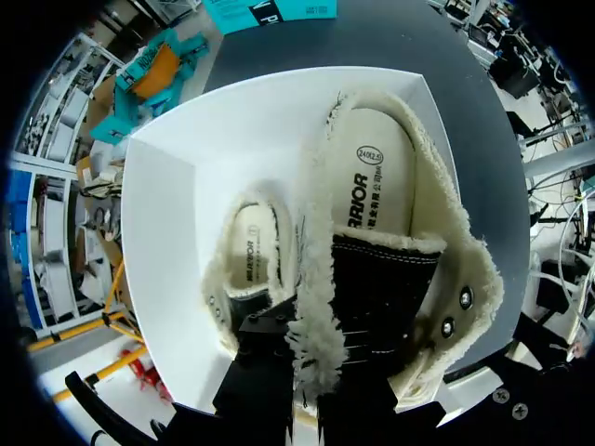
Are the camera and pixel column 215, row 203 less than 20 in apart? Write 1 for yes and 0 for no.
1
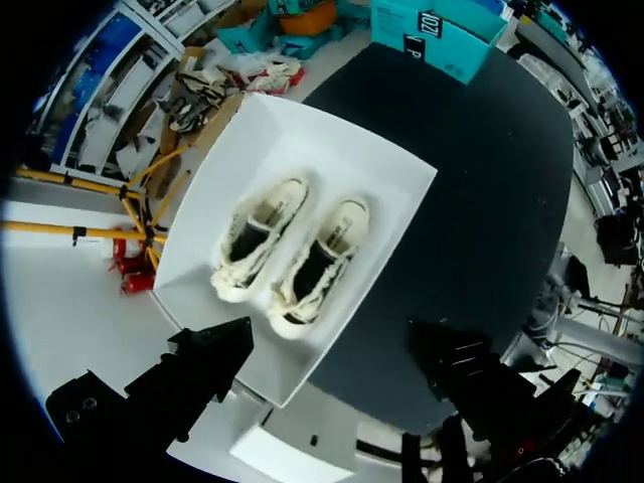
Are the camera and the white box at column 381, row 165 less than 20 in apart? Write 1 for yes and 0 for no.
1
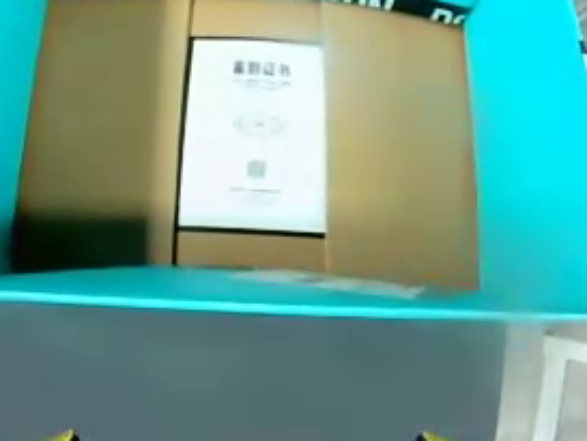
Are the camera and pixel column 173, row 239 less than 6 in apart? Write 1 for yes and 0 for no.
0
